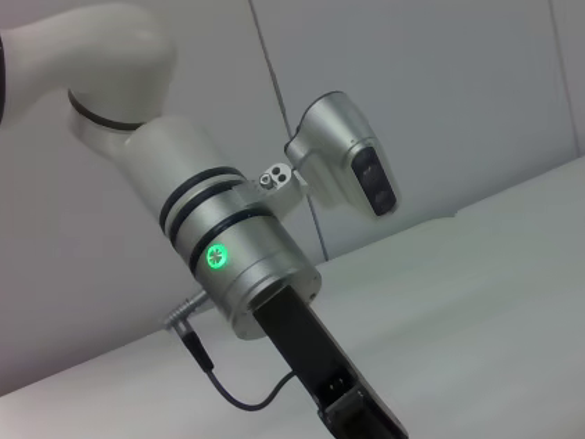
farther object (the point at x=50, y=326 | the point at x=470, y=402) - the point at x=50, y=326
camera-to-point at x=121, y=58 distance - 49 centimeters
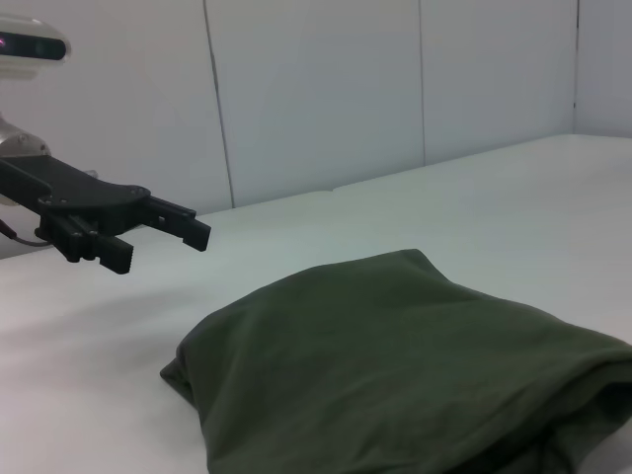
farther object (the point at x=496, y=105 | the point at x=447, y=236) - the point at x=496, y=105
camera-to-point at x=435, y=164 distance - 113 centimeters
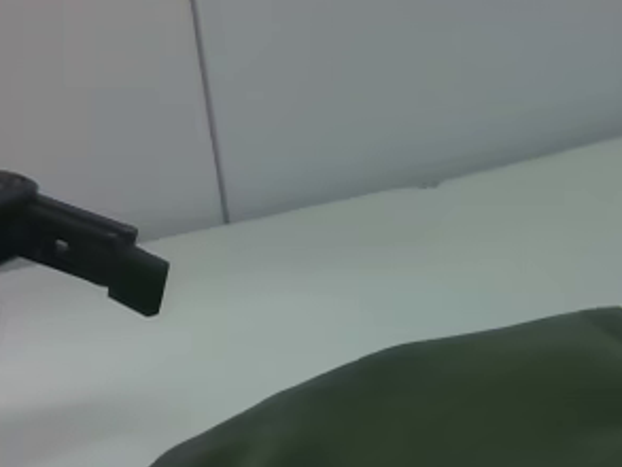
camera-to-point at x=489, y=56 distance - 103 centimeters
